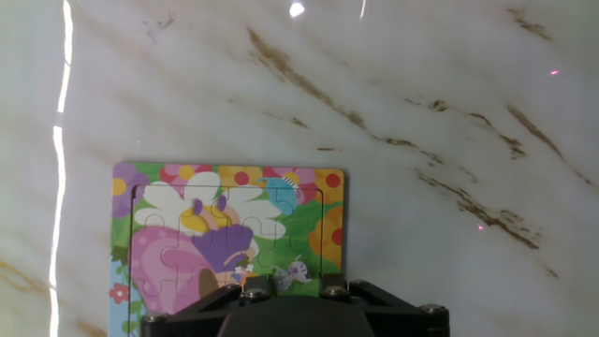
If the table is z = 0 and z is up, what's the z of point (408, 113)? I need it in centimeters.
Its height is 0.0 cm.

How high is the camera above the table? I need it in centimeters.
The camera is at 27.4 cm.

